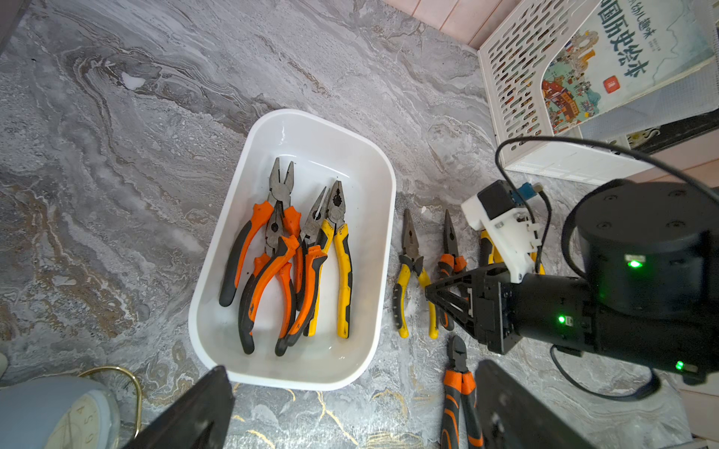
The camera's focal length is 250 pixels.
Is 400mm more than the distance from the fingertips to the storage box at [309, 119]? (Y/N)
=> Y.
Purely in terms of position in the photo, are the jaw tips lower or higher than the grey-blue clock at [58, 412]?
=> Higher.
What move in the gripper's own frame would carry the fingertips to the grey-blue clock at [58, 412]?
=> Left 17.6cm, down 7.1cm, forward 2.5cm.
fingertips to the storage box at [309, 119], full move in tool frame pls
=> Left 4.7cm, up 6.4cm, forward 23.1cm.
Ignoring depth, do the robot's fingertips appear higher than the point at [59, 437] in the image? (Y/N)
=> Y.
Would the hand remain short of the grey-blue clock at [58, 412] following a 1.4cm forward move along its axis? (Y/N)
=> Y.
